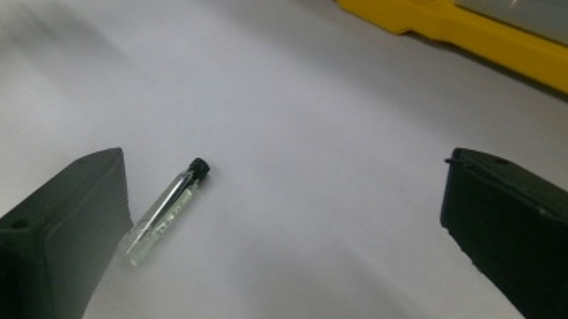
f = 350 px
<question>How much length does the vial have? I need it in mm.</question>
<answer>50</answer>
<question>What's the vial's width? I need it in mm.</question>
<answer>12</answer>
